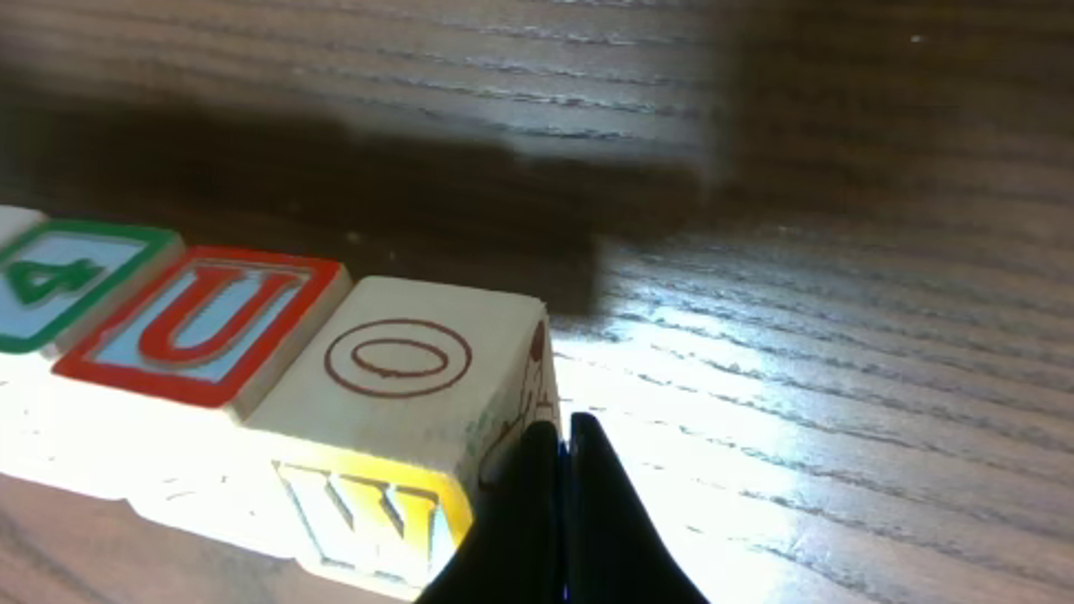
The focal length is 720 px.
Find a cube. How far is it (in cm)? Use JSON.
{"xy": [389, 419], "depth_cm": 8.6}
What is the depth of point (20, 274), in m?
0.114
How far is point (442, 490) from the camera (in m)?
0.082
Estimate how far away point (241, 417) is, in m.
0.088
